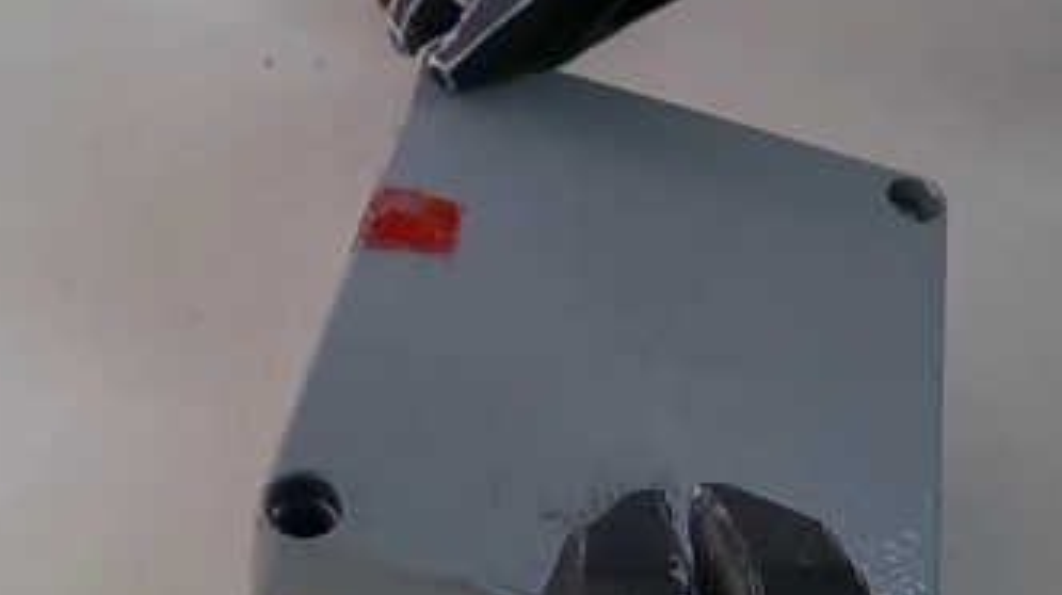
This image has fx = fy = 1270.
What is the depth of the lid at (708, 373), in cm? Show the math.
Actual size ≈ 7.2 cm
Opposite edges: (315, 363), (939, 380)
Size in pixels = √((939 − 315)² + (380 − 363)²) = 624 px
Depth = focal length × actual size ÷ size in pixels = 1270 × 7.2 ÷ 624 = 14.7 cm
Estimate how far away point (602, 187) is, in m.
0.152
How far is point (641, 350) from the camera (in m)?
0.141
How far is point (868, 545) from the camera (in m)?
0.133
